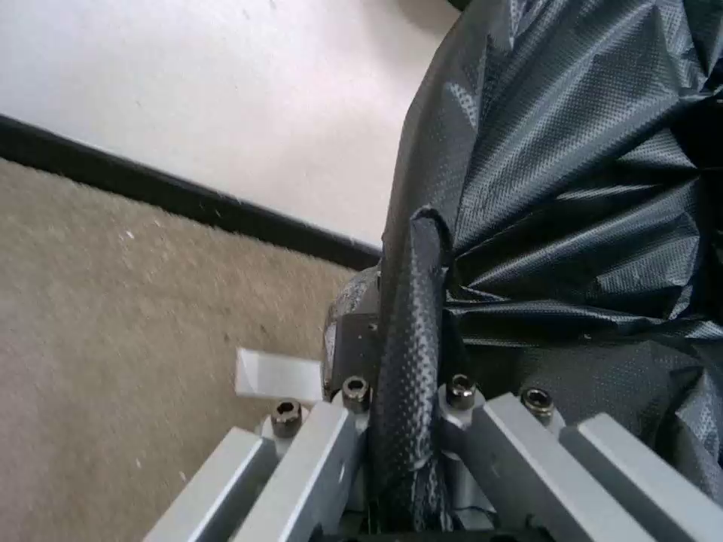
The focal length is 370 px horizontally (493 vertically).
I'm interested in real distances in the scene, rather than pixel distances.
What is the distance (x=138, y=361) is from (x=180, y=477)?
12.2cm

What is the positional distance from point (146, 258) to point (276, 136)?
22.6 cm

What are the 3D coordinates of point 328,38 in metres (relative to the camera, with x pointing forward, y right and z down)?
(0.429, -0.038, -0.211)

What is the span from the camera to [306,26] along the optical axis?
41.9cm

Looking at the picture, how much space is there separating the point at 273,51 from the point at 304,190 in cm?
17.4

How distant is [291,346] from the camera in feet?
1.876

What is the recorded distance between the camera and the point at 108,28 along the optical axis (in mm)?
401

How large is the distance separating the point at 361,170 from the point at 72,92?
0.375m

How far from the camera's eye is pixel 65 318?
437 millimetres

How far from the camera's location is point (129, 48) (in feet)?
1.364

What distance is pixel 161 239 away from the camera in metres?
0.540

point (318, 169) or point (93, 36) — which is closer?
point (93, 36)

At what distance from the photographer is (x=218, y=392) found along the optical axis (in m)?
0.486

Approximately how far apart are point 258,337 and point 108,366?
0.617ft

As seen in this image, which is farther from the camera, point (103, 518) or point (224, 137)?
point (224, 137)

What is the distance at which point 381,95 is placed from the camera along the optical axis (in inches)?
18.92

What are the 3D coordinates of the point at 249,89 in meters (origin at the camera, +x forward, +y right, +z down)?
(0.461, -0.141, -0.178)

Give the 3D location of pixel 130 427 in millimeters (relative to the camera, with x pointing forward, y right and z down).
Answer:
(421, -267, 130)

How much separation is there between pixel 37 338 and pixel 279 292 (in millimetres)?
303

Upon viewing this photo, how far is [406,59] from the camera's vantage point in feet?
1.482
